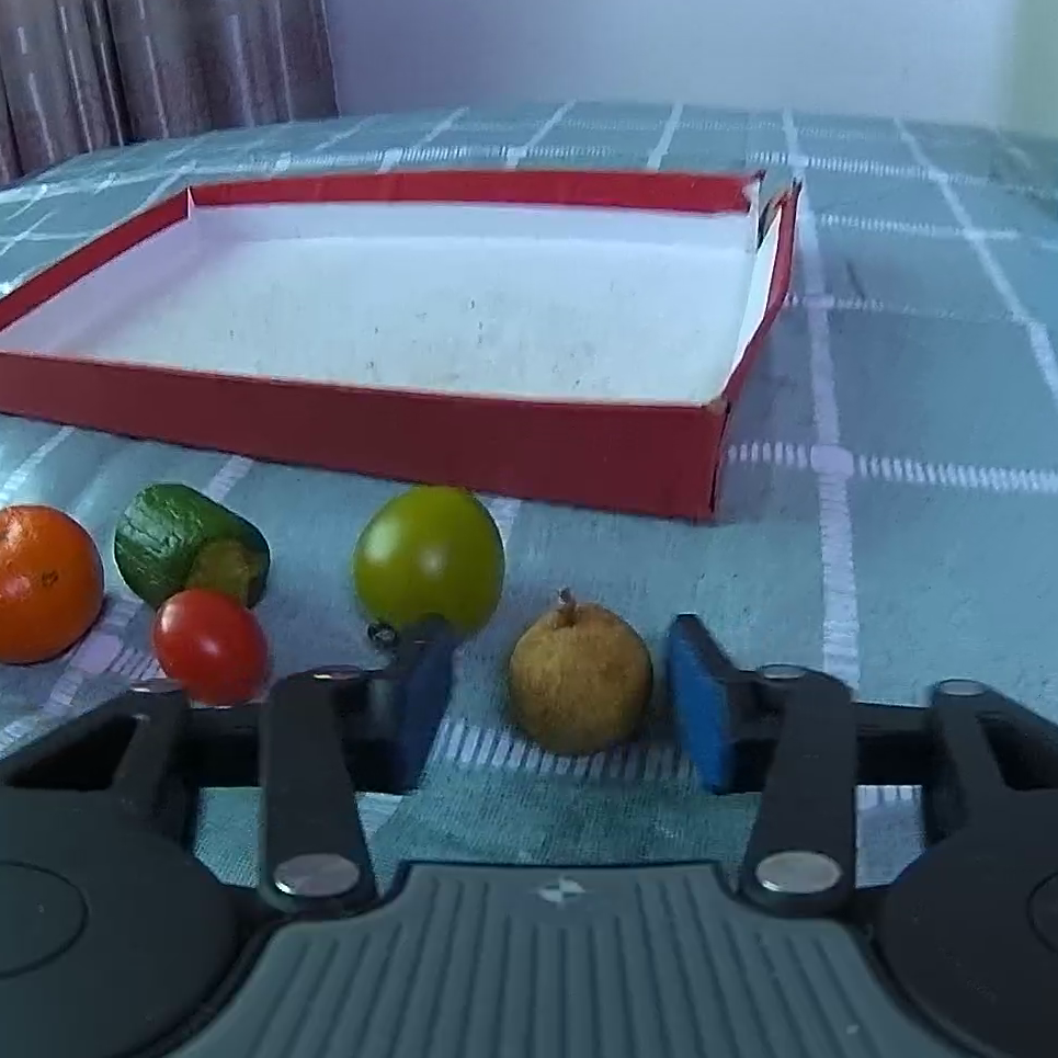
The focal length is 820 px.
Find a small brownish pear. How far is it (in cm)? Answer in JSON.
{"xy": [580, 679], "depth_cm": 14.6}
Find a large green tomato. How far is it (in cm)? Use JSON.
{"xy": [432, 558], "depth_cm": 17.0}
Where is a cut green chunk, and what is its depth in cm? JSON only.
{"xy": [191, 547], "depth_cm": 17.4}
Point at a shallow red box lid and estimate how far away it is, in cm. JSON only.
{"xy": [350, 410], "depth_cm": 21.8}
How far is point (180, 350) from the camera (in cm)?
31.6
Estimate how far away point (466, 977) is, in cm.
4.6
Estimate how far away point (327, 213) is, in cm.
40.0
